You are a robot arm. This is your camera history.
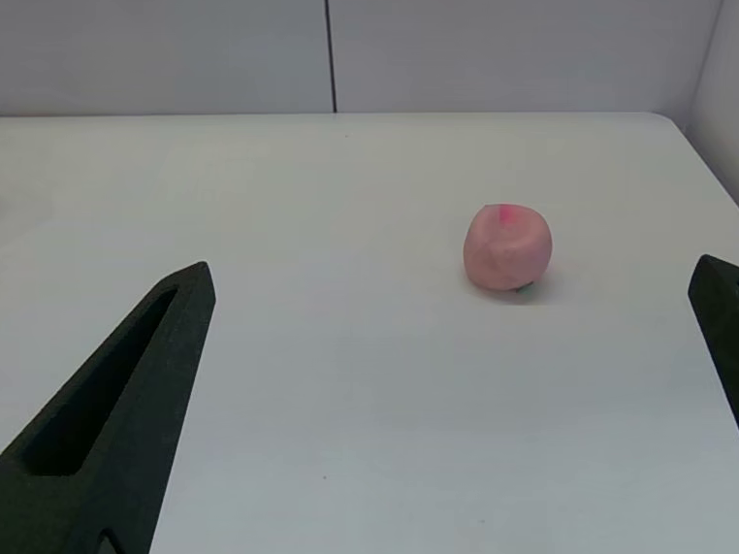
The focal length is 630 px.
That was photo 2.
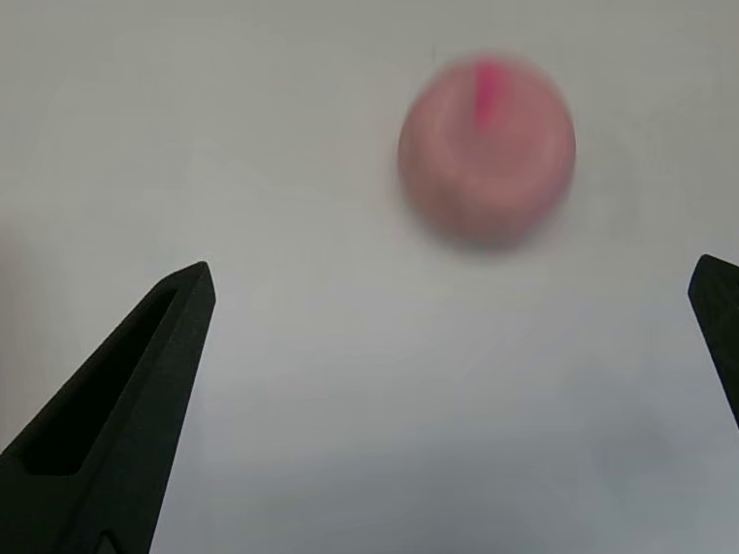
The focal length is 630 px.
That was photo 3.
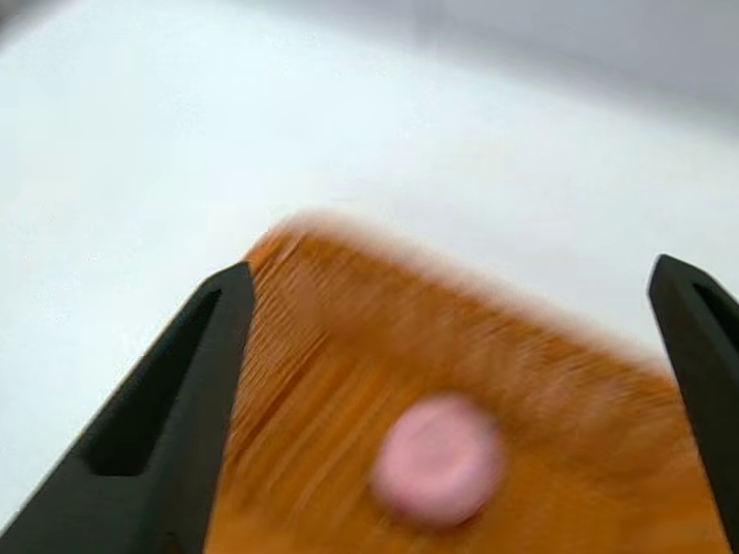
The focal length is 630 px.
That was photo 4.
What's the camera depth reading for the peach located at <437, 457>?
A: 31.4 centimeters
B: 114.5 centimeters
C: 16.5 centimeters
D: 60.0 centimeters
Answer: A
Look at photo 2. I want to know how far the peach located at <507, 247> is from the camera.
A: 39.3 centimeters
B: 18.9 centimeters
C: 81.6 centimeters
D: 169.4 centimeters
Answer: A
